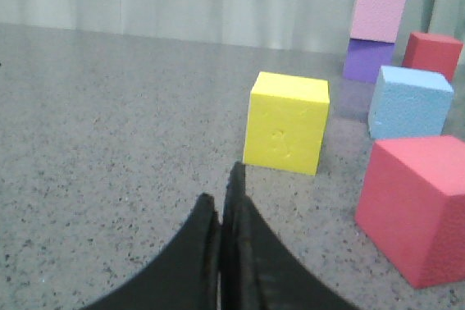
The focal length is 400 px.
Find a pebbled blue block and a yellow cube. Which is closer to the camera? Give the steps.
Pebbled blue block: pixel (408, 102), depth ≈ 37.8 cm
Yellow cube: pixel (285, 122), depth ≈ 31.1 cm
Compare the depths: 31.1 < 37.8
Answer: yellow cube
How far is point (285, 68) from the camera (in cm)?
62.4
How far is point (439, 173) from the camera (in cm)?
21.6
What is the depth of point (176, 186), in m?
0.293
